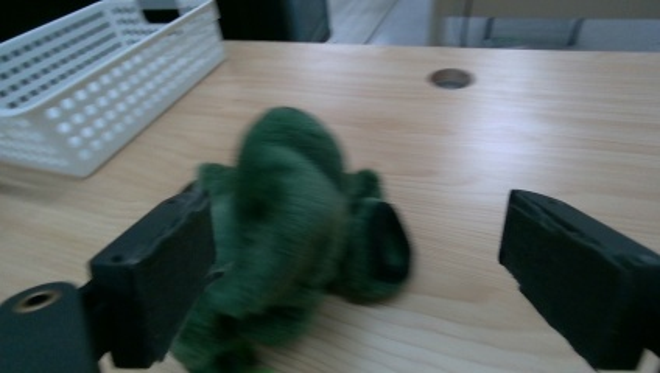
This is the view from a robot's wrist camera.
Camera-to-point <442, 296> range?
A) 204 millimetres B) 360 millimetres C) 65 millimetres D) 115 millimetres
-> A
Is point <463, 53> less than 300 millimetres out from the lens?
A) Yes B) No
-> B
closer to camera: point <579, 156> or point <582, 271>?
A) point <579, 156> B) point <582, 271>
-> B
